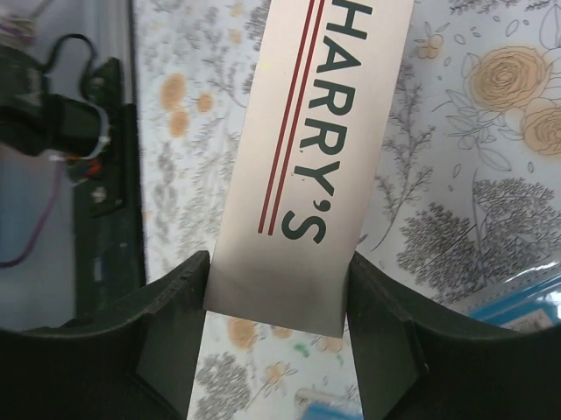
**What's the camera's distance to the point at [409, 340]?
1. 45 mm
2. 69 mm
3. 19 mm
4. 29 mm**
2. 69 mm

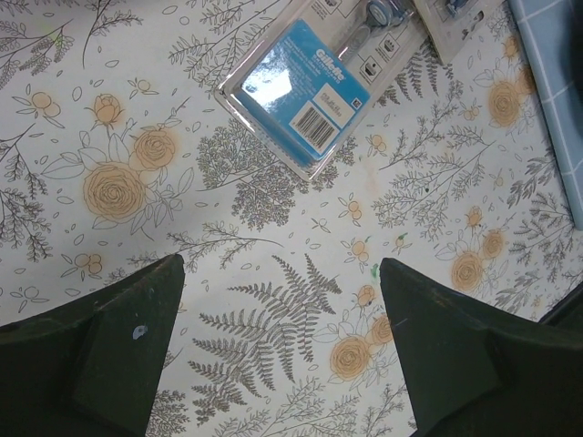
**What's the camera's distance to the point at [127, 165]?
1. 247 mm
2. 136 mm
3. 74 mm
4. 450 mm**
1. 247 mm

